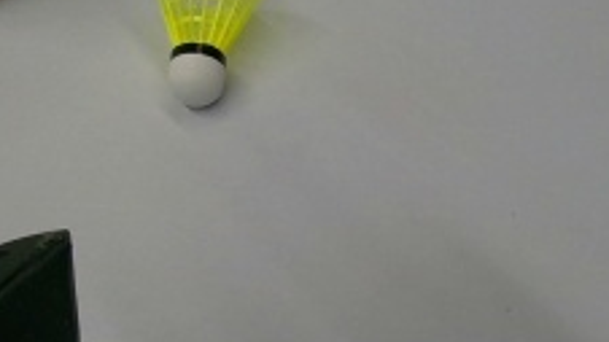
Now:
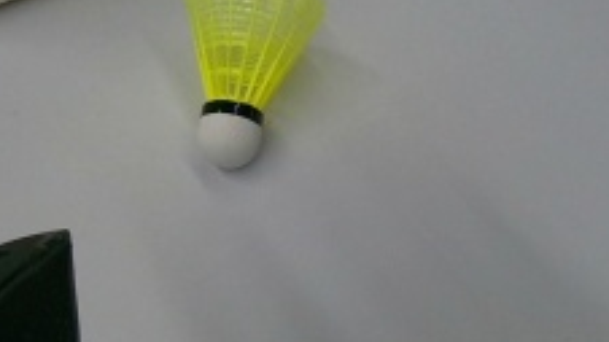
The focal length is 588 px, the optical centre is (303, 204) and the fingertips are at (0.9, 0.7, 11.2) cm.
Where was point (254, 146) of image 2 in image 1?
[219, 85]
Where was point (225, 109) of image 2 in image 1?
[190, 50]
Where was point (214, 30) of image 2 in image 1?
out of view
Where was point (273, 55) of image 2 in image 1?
[230, 2]
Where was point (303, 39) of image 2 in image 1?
out of view
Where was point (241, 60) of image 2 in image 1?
[201, 8]
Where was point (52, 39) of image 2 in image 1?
[30, 23]
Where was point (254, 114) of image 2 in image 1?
[217, 54]
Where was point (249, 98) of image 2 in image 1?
[211, 39]
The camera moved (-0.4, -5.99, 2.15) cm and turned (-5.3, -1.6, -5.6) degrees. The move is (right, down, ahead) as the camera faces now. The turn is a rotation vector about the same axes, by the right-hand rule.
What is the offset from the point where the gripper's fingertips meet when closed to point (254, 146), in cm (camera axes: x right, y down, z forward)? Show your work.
Same point in image 1: (219, 85)
Lens distortion: small
Corrected for the turn = (219, 85) rotated by (5.3, 1.6, 5.6) degrees = (249, 21)
Disparity in y = 21 - 146 = -125 px
Pixels from centre = 21 - 204 = -183 px
Depth = (focal length * move down - pixels from centre * move ahead) / disparity = (588 * (-5.99) - (-183) * 2.15) / (-125) = (-3522.12 - (-393.45)) / (-125) = -3128.67 / (-125) = 25.0 cm
Right of the camera = (x - centre x) * depth / focal length = (254 - 303) * 25.0 / 588 = -2.1 cm
Down from the camera = (y - centre y) * depth / focal length = (146 - 204) * 25.0 / 588 = -2.5 cm
Offset = (right, down, depth) - fingertips = (-2.1, -2.5, 25.0) - (0.9, 0.7, 11.2) = (-3.0, -3.2, 13.8) cm
Between the fingers? no
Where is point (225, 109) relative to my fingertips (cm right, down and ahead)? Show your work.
Same point in image 1: (190, 50)
Lens distortion: small
Corrected for the turn = (190, 50) rotated by (5.3, 1.6, 5.6) degrees = (222, -19)
Disparity in y = -19 - 109 = -128 px
Pixels from centre = -19 - 204 = -223 px
Depth = (focal length * move down - pixels from centre * move ahead) / disparity = (588 * (-5.99) - (-223) * 2.15) / (-128) = (-3522.12 - (-479.45)) / (-128) = -3042.67 / (-128) = 23.8 cm
Right of the camera = (x - centre x) * depth / focal length = (225 - 303) * 23.8 / 588 = -3.2 cm
Down from the camera = (y - centre y) * depth / focal length = (109 - 204) * 23.8 / 588 = -3.8 cm
Offset = (right, down, depth) - fingertips = (-3.2, -3.8, 23.8) - (0.9, 0.7, 11.2) = (-4.1, -4.5, 12.6) cm
Between the fingers? no
